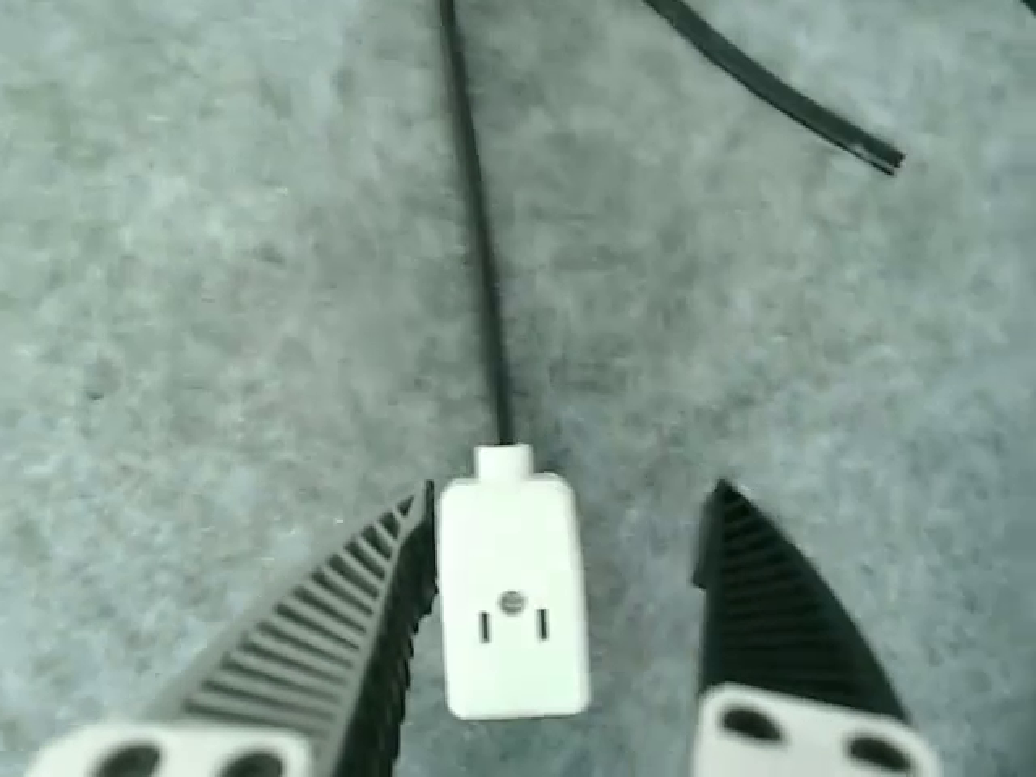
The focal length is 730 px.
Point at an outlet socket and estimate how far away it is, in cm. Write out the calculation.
Position in the image: (513, 615)
Endpoints: (500, 446), (520, 716)
Span in the image = √((520 - 500)² + (716 - 446)²) = 271 px
Real span ≈ 4.5 cm
Depth = focal length × real span / span in the image = 730 × 4.5 / 271 = 12.1 cm
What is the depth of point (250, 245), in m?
0.144
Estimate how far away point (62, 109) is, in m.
0.142
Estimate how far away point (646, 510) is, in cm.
15.6
